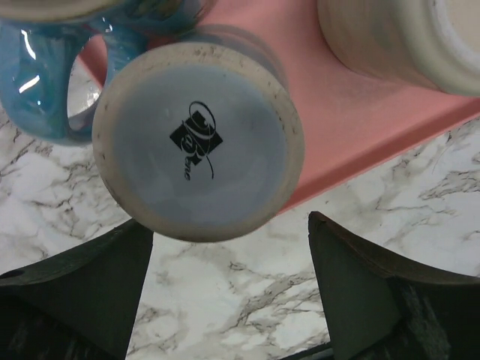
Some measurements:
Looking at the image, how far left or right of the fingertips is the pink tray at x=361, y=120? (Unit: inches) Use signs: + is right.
3
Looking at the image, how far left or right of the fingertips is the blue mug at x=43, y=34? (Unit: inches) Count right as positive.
-2
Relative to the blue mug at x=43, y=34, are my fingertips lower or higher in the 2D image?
lower
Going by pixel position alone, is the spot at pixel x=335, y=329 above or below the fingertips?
below
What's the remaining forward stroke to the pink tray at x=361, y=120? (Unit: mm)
67
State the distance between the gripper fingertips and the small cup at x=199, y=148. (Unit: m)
0.06
